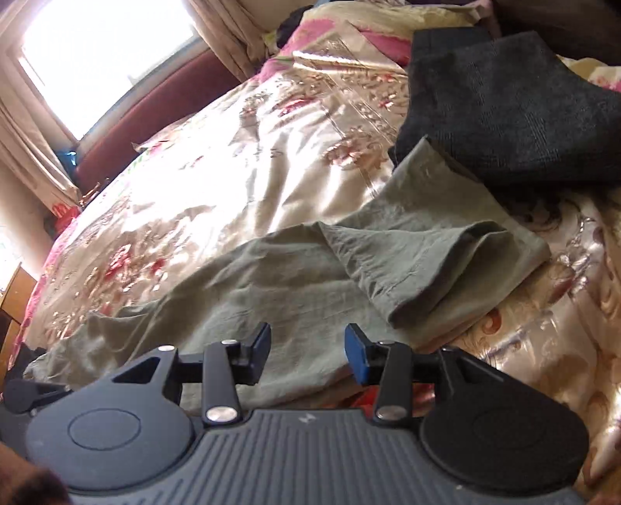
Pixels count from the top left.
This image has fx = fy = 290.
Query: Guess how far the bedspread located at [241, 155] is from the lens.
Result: Close to 51.2 centimeters.
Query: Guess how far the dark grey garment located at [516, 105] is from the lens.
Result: Close to 17.5 centimeters.
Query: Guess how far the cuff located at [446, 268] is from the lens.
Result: Close to 14.9 centimeters.
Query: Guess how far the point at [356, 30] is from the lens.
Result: Close to 49.1 centimeters.
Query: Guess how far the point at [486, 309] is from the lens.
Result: Close to 13.7 centimeters.
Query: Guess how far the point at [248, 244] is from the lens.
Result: Close to 25.6 centimeters.
